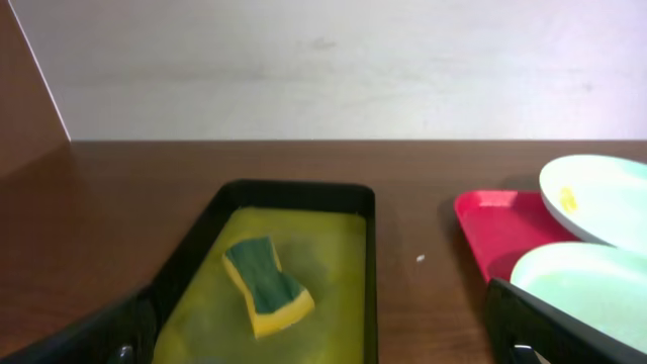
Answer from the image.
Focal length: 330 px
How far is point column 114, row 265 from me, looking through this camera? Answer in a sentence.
The z-distance from the camera to point column 114, row 265 is 345 mm.
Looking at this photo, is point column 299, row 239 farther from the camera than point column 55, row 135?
no
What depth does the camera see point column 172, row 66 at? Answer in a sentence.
In camera coordinates, point column 172, row 66 has a depth of 572 mm.
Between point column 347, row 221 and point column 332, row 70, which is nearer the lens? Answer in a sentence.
Of point column 332, row 70 and point column 347, row 221, nearest the camera position is point column 347, row 221.
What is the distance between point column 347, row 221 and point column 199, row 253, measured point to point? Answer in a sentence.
The estimated distance from point column 199, row 253 to point column 347, row 221 is 169 mm.
